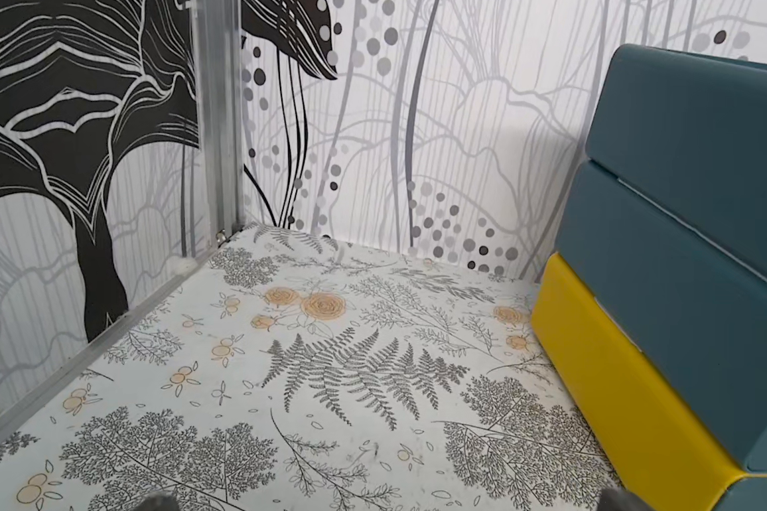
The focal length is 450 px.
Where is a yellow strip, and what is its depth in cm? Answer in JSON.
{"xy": [675, 467], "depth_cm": 23.2}
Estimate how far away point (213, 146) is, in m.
0.468
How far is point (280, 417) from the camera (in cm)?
28.9
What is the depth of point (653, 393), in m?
0.251
